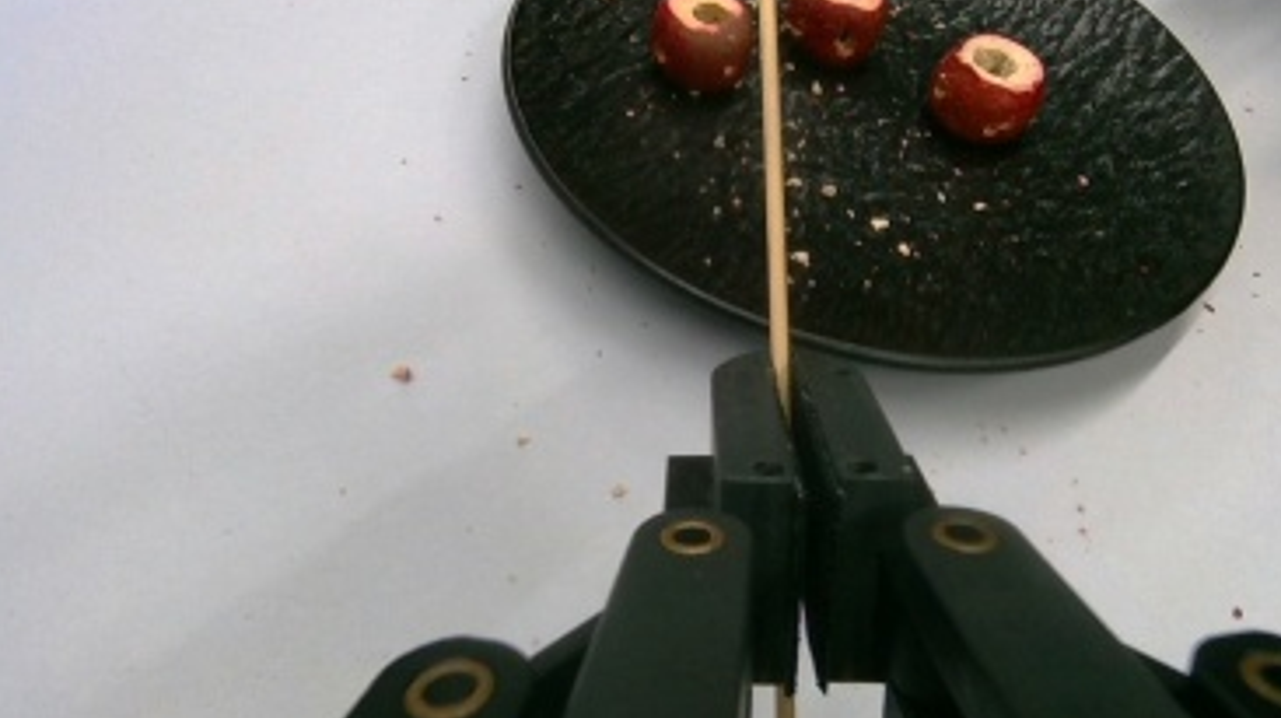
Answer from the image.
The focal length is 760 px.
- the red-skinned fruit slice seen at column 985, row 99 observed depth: 209 millimeters.
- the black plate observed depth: 195 millimeters.
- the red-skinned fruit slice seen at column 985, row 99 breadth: 30 millimeters.
